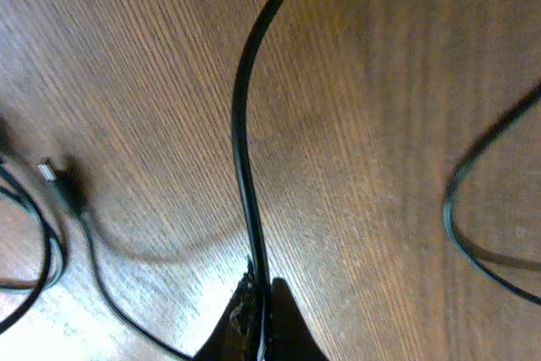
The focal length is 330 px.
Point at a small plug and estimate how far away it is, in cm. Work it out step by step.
Location: (58, 177)
Endpoints: (46, 158), (81, 210)
Apparent span = √((81 − 46)² + (210 − 158)²) = 63 px
Physical span ≈ 2.7 cm
Distance from the camera = focal length × physical span ÷ apparent span = 330 × 2.7 ÷ 63 = 14.1 cm
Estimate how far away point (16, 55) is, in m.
0.122
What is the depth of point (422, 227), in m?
0.146
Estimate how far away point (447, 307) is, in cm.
16.7
